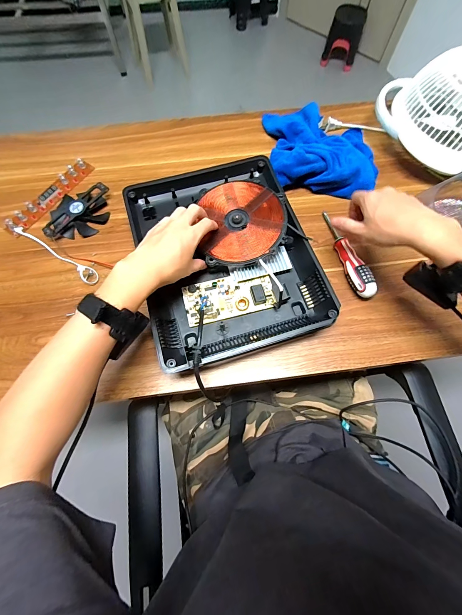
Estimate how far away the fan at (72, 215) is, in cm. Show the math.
Opposite edges: (42, 229), (107, 205)
Physical size ≈ 13.0 cm
Size in pixels = √((107 − 42)² + (229 − 205)²) = 69 px
Focal length ≈ 280 px
Depth = focal length × physical size / size in pixels = 280 × 13.0 / 69 = 52.8 cm
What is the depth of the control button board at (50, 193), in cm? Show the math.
Opposite edges: (9, 231), (88, 163)
Physical size ≈ 20.4 cm
Size in pixels = √((88 − 9)² + (231 − 163)²) = 104 px
Depth = focal length × physical size / size in pixels = 280 × 20.4 / 104 = 54.9 cm
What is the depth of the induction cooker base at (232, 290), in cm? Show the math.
Opposite edges: (205, 168), (251, 352)
Physical size ≈ 31.9 cm
Size in pixels = √((251 − 205)² + (352 − 168)²) = 190 px
Depth = focal length × physical size / size in pixels = 280 × 31.9 / 190 = 47.0 cm
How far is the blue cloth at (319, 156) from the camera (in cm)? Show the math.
Opposite edges: (270, 154), (373, 154)
Physical size ≈ 21.4 cm
Size in pixels = 373 − 270 = 103 px
Depth = focal length × physical size / size in pixels = 280 × 21.4 / 103 = 58.2 cm
